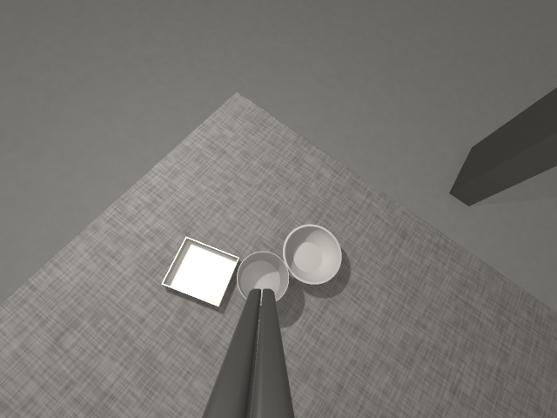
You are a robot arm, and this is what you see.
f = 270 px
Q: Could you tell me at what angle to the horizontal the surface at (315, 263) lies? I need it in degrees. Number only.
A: 1
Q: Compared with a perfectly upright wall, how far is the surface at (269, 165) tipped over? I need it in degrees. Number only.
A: 90
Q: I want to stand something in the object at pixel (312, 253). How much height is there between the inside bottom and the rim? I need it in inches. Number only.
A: 1.4
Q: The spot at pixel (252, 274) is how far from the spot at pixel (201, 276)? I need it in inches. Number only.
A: 3.6
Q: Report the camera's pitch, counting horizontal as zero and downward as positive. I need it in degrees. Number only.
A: 68
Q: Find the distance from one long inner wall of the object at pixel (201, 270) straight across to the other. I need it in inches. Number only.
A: 3.3
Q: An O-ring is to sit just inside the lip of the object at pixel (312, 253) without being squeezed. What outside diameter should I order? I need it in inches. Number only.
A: 4.0
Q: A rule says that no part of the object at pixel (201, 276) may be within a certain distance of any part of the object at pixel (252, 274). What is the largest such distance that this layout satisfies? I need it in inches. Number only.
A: 0.4
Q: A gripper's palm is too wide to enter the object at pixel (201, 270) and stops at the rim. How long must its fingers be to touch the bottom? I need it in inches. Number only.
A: 0.8
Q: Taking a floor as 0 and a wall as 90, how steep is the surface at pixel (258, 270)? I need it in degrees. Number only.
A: 0
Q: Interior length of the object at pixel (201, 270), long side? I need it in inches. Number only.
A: 3.9
